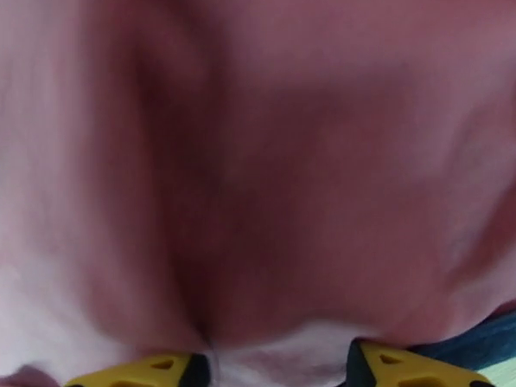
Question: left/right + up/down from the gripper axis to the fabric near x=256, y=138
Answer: Left: 0.5 centimetres, then up: 6.1 centimetres

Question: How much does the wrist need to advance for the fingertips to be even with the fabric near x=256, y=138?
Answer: About 0.5 centimetres

